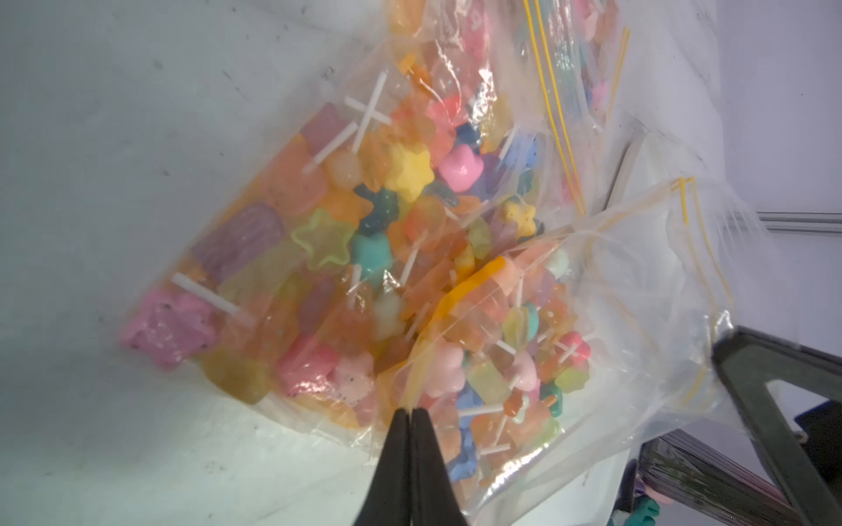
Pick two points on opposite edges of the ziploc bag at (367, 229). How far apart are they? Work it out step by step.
True size ≈ 16.6 cm
Opposite edges: (239, 399), (491, 65)
Size in the image = √((491 - 239)² + (399 - 65)²) = 418 px
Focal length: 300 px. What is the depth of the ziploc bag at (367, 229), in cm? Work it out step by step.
Depth = focal length · true size / size in the image = 300 · 16.6 / 418 = 11.9 cm
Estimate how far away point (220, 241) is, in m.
0.098
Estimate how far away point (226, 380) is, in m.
0.096
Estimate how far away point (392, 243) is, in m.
0.125
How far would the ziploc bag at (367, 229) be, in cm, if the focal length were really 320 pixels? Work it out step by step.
Depth = focal length · true size / size in the image = 320 · 16.6 / 418 = 12.7 cm
